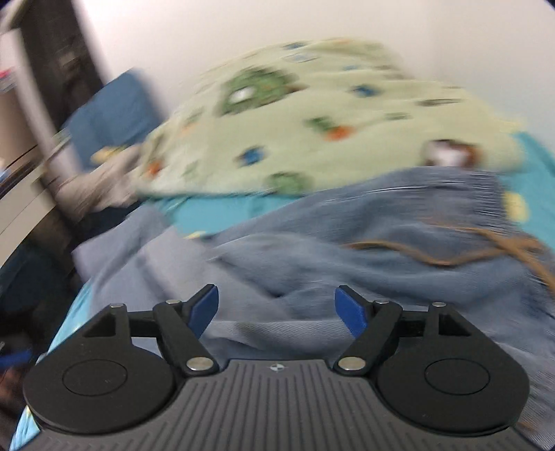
Operator: what's the real distance the point at 362,247 to the point at 252,6
Robot: 1009 millimeters
Operator: Let me know the depth of the point at 483,134.
Robot: 282 millimeters
Operator: Out of the point at 243,174 and the point at 389,26, which is closer in?
Robot: the point at 243,174
